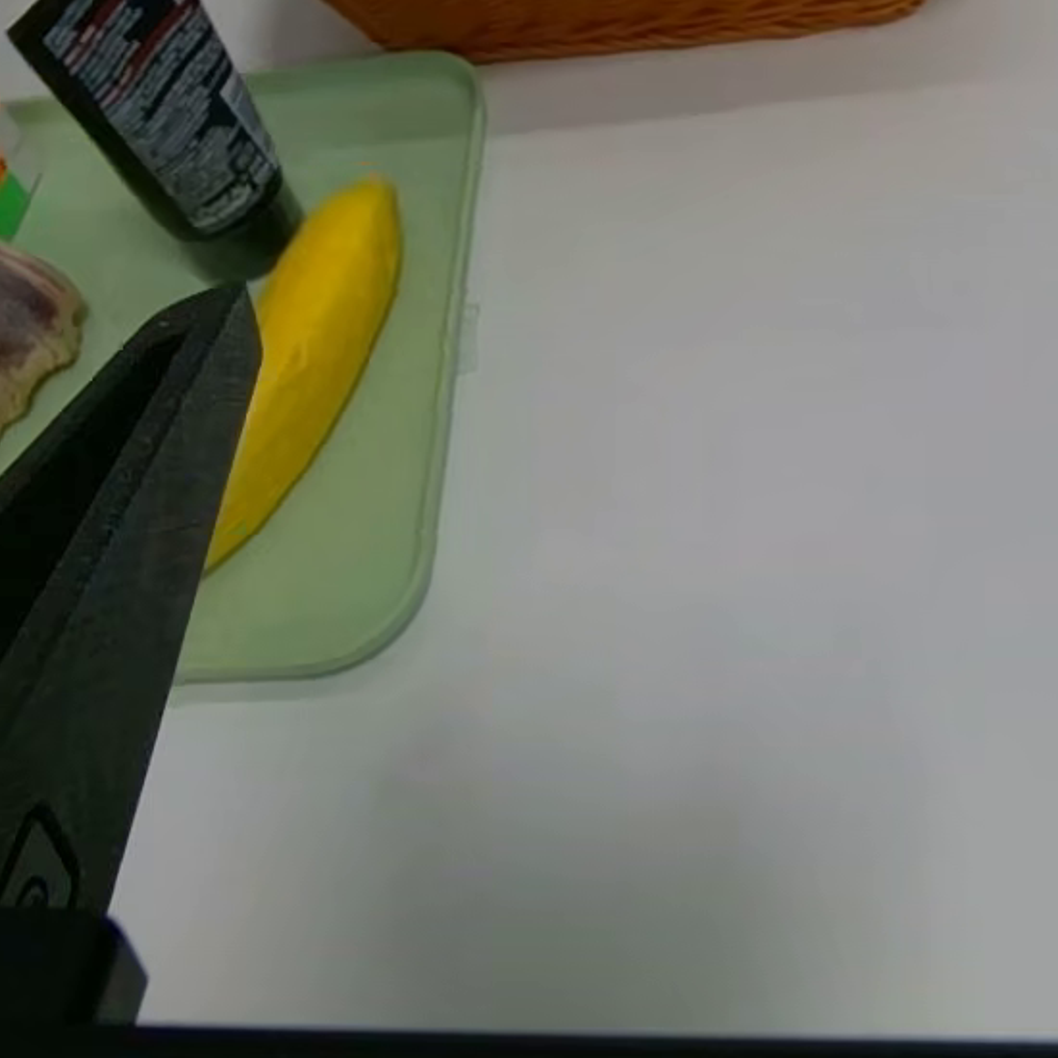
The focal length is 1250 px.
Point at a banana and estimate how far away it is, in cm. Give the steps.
Position in the image: (320, 304)
Endpoints: (213, 566), (376, 179)
Apparent size = sqrt((376 - 213)^2 + (566 - 179)^2) = 420 px
Physical size ≈ 14.2 cm
Distance = focal length * physical size / apparent size = 1250 * 14.2 / 420 = 42.3 cm
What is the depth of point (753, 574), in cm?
35.8
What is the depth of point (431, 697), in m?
0.351
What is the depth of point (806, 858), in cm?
30.9
